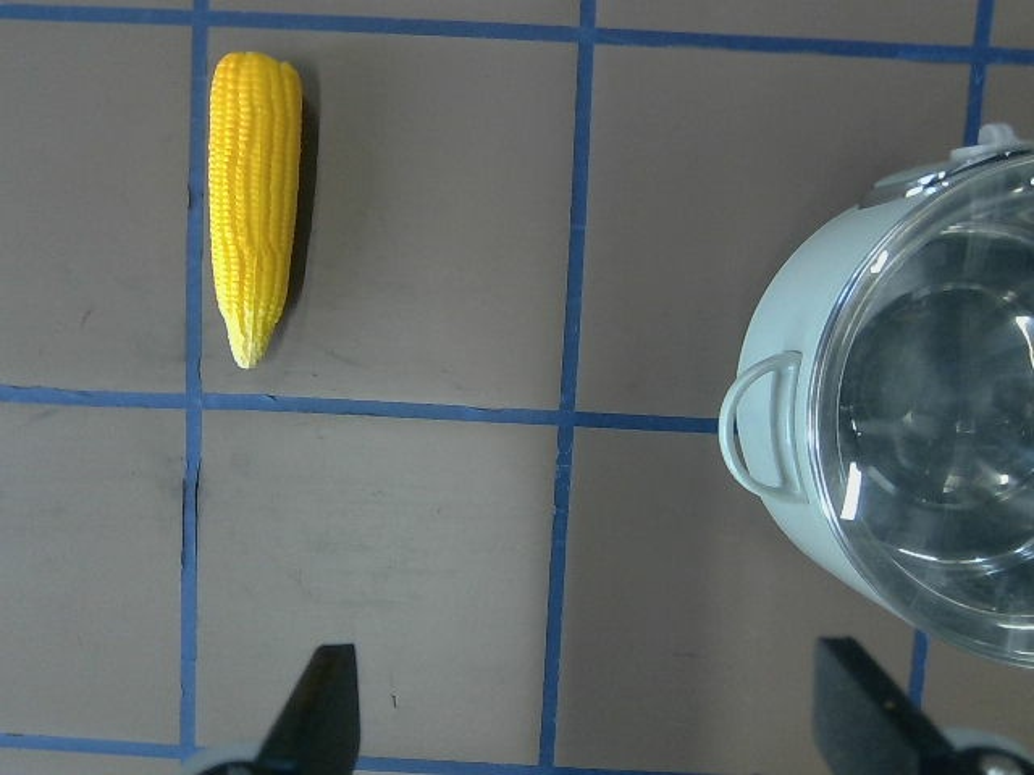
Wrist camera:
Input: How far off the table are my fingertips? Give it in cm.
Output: The tips are 32.1 centimeters up.
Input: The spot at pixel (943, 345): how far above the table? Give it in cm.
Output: Its height is 4.4 centimeters.
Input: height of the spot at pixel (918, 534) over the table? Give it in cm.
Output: It's 5.5 centimeters up.
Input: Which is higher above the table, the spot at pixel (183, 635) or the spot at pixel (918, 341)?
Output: It's the spot at pixel (918, 341).
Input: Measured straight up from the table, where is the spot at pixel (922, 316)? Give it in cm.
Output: Its height is 4.4 centimeters.
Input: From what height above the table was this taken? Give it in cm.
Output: It's 47.6 centimeters up.
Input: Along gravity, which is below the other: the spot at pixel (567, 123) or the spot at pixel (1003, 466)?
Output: The spot at pixel (567, 123) is lower.
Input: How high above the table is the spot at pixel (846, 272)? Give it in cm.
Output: It's 12.4 centimeters up.
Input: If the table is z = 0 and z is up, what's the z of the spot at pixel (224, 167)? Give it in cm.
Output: It's 4.1 centimeters up.
